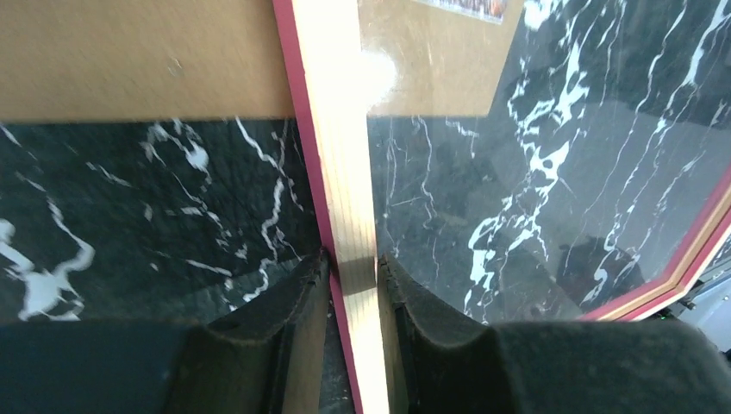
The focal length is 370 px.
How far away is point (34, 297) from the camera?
11.4 centimetres

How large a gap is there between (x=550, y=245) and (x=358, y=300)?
15.3 cm

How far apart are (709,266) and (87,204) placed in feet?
2.006

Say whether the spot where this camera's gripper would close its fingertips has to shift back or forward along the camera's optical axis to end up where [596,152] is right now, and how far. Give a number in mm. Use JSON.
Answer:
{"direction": "forward", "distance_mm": 60}

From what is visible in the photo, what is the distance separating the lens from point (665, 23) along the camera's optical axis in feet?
0.575

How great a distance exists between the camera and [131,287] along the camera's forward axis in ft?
0.417

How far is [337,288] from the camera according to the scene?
155 mm

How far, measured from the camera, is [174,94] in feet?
0.323

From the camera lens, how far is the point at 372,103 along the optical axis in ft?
0.416

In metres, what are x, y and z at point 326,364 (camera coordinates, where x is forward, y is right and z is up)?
(0.202, -0.018, -0.084)

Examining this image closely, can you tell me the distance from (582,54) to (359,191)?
0.120 meters

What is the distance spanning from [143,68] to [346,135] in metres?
0.057

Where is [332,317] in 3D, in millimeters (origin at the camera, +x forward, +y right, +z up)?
(182, -13, -52)

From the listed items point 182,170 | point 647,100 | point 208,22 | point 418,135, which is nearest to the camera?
point 208,22

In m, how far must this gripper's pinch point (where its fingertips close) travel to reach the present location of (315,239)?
0.017

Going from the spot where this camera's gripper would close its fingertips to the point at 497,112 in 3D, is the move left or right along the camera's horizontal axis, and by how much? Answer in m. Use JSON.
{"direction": "right", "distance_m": 0.061}

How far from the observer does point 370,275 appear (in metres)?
0.155

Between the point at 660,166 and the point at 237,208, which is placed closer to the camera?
the point at 237,208

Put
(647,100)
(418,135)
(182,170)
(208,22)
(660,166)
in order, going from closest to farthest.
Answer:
(208,22) → (182,170) → (418,135) → (647,100) → (660,166)

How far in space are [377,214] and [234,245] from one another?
6.0cm

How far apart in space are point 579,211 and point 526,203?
0.059m

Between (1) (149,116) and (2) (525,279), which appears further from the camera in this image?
(2) (525,279)

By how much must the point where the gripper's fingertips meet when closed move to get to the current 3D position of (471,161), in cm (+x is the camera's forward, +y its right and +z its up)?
(1.8, 5.3, 4.0)

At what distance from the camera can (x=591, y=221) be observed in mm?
252

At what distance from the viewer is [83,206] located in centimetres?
10.6

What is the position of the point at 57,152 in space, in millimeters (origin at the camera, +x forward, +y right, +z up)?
(96, -79, 15)

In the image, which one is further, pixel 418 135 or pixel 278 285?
pixel 418 135
